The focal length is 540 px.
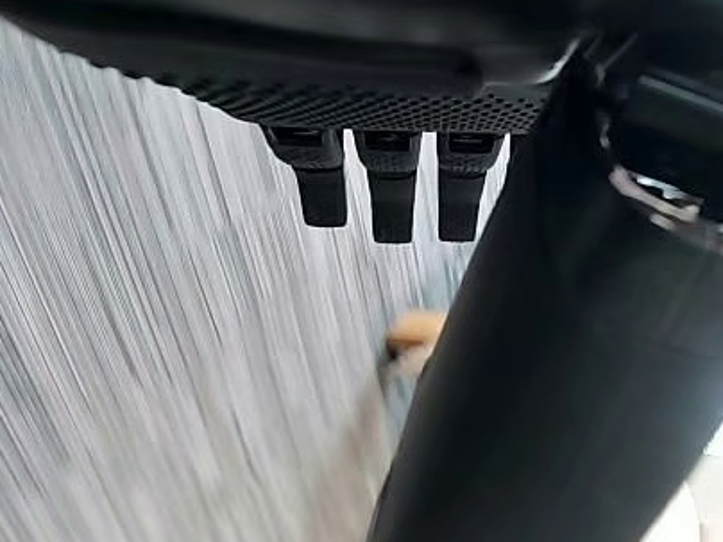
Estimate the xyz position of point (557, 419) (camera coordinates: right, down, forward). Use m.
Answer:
(0.027, 0.020, 0.072)

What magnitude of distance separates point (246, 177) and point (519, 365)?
1.01 m

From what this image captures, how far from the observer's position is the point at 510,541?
0.08 metres

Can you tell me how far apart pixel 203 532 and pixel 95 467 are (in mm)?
274

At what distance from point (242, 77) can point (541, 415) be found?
2.38 inches

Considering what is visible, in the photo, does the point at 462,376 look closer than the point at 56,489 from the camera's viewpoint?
Yes

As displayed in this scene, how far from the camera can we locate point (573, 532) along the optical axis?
0.258 feet

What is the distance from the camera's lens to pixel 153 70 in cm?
6.9

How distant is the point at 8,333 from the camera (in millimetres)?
753

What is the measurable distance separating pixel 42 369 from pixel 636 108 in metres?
0.86

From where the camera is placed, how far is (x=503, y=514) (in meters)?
0.08

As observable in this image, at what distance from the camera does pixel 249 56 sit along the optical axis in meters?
0.06

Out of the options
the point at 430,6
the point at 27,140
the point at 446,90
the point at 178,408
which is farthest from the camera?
the point at 178,408

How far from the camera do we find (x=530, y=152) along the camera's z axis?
0.07 m

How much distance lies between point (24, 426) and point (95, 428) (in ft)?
0.31

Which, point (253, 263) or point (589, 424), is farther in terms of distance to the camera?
point (253, 263)

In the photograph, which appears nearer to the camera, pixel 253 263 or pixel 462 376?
pixel 462 376

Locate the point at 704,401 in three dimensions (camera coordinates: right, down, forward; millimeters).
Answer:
(45, 17, 66)

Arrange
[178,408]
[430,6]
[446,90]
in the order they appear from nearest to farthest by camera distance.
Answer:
[430,6]
[446,90]
[178,408]

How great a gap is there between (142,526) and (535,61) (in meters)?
1.03

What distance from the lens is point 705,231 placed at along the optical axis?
0.192 feet

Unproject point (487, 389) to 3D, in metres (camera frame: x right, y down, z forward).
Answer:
(0.018, 0.017, 0.076)

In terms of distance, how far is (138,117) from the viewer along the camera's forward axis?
849 mm
